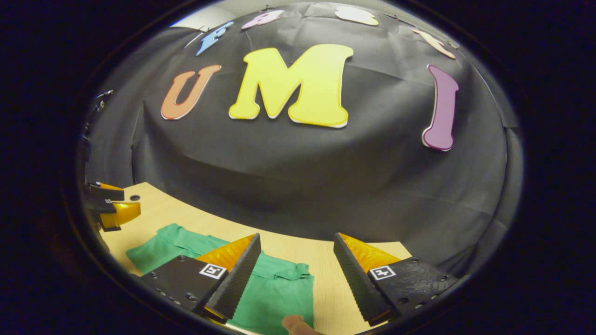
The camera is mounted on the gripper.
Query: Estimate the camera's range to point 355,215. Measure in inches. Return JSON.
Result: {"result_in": 15.0}
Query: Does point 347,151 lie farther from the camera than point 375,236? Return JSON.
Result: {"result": false}
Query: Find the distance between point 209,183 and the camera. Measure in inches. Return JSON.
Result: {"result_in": 17.0}
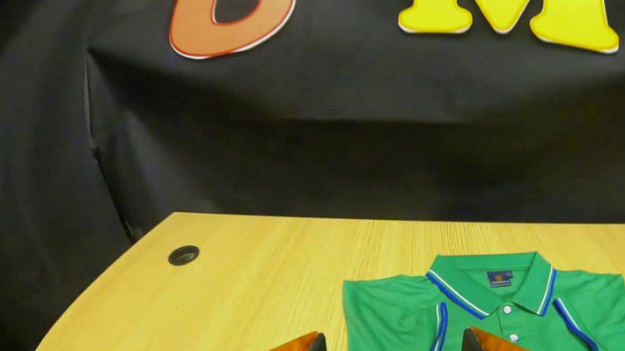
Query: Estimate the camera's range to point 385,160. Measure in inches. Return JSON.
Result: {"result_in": 16.0}
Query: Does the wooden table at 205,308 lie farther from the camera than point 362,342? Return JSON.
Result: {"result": true}
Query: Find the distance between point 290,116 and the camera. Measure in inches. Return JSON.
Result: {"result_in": 17.2}
